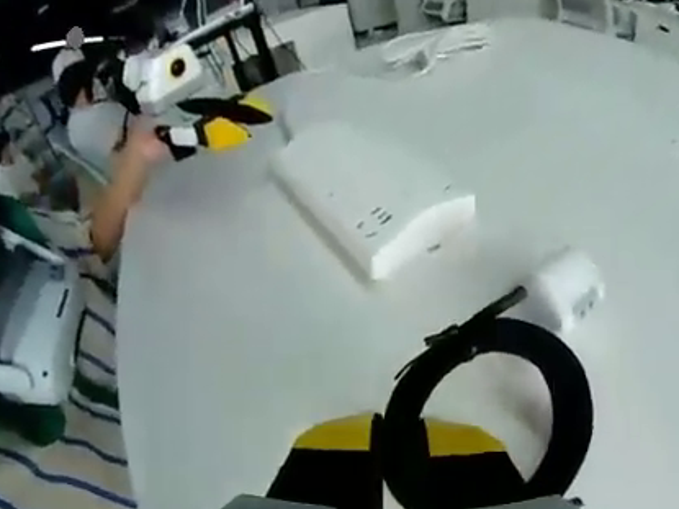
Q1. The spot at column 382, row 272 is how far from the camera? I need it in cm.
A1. 23.8

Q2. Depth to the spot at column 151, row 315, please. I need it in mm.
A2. 281

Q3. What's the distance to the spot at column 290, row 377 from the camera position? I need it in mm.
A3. 207

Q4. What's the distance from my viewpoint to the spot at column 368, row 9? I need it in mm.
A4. 3732

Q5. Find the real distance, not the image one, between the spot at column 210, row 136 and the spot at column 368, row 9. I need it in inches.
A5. 181.9

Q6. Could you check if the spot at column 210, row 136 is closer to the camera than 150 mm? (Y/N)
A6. N

